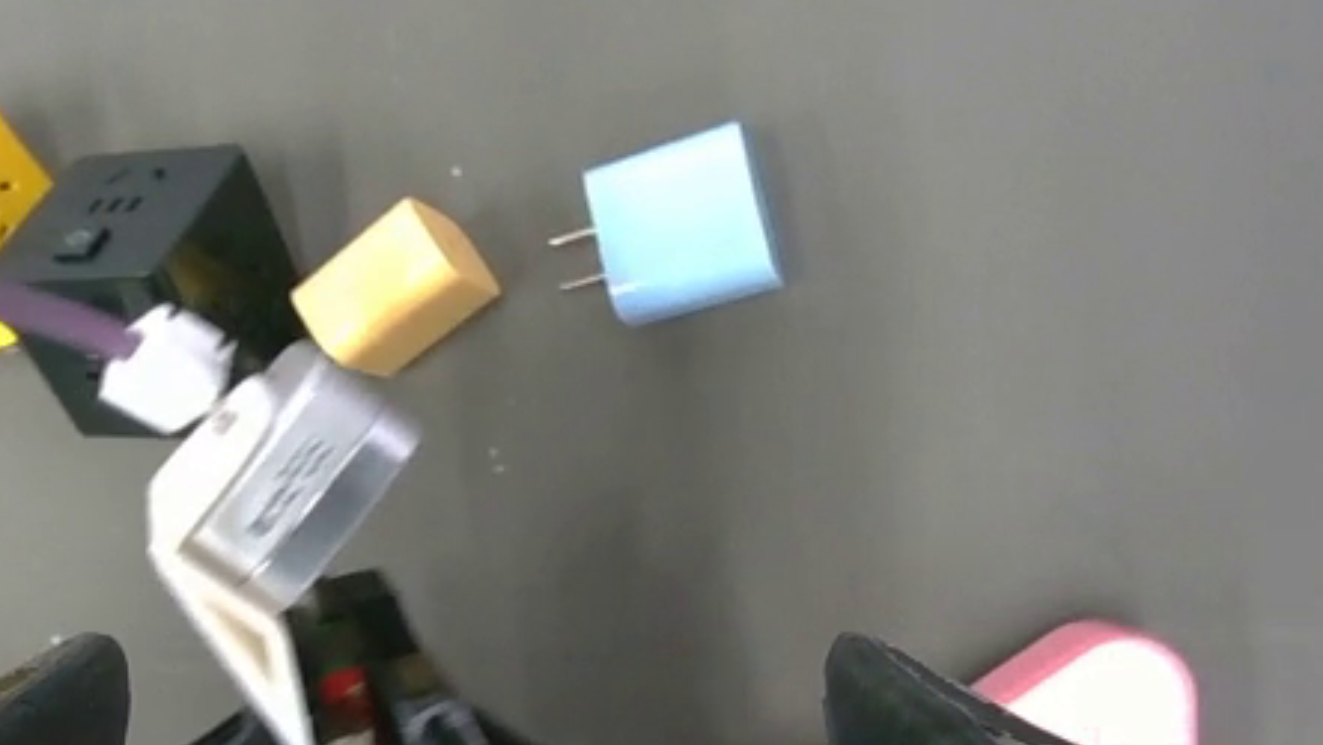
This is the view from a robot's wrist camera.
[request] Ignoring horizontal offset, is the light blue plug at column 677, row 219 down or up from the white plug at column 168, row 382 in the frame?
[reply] up
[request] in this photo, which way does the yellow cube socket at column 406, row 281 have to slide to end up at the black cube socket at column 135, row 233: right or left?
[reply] left
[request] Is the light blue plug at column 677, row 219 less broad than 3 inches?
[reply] Yes
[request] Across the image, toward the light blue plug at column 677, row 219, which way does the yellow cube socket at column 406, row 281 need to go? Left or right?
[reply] right
